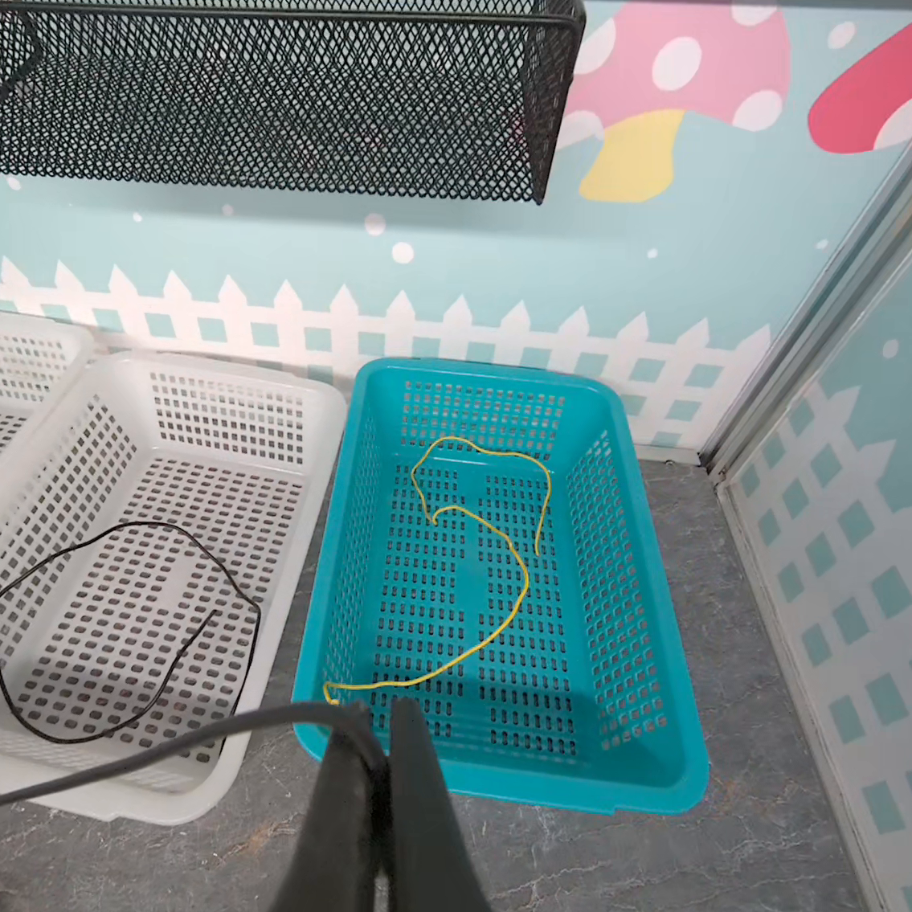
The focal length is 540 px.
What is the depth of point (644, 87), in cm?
42.3
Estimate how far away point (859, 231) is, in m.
0.470
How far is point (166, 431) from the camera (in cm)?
60.1
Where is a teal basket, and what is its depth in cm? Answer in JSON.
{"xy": [658, 607], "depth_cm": 40.3}
